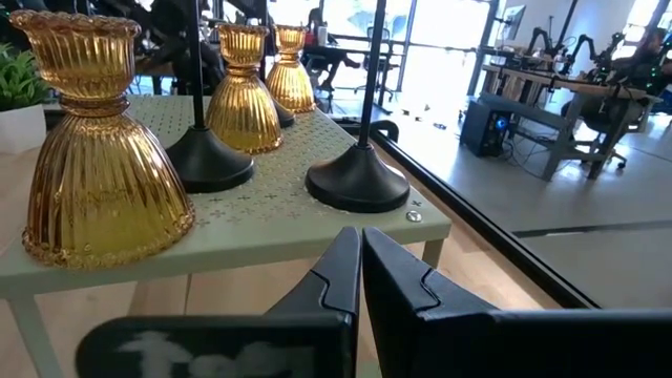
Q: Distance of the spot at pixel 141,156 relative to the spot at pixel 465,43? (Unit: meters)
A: 4.92
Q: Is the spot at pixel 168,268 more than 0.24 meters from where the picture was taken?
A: No.
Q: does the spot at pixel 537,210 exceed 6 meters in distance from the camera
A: No.
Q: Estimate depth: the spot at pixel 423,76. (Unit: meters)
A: 4.78
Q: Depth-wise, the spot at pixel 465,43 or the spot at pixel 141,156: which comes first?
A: spot at pixel 141,156
